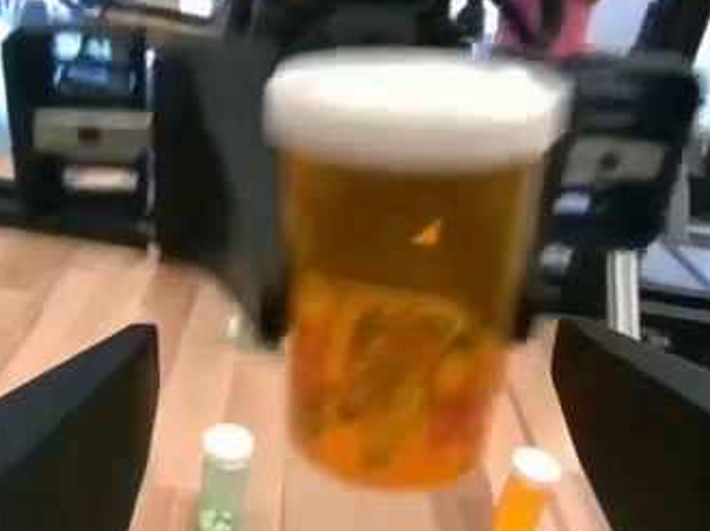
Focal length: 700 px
Q1. Pulled directly away from the camera, would the white cap near (387, 109) lead the way ahead of the orange bottle near (536, 471)?
A) no B) yes
A1. A) no

Q2. If columns are counted from the image's right edge, is the white cap near (387, 109)'s column number minus the orange bottle near (536, 471)'s positive or negative?
A) positive B) negative
A2. A) positive

Q3. Suppose both were swapped for identical balls at the same spots. Which ball would appear larger, the orange bottle near (536, 471) or the white cap near (387, 109)?
A) the white cap B) the orange bottle
A3. A) the white cap

Q4. If you edit the photo so the orange bottle near (536, 471) and the white cap near (387, 109) trade places, would the white cap near (387, 109) then be on the right or left of the orange bottle near (536, 471)?
A) left B) right
A4. B) right

